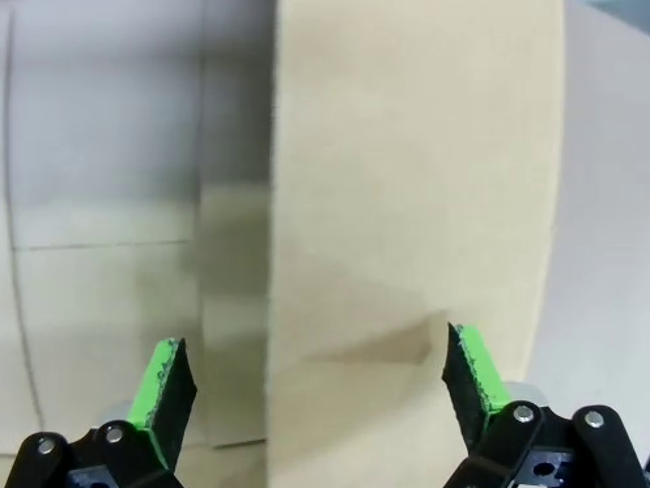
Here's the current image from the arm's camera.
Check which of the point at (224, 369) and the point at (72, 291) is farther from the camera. the point at (224, 369)
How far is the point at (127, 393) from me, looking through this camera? about 237 mm
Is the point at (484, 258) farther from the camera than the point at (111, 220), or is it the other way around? the point at (111, 220)
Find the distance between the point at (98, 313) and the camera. about 222 mm
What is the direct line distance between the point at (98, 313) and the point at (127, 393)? about 49 mm
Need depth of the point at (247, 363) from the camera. about 257 mm
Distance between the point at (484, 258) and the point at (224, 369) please about 159 mm
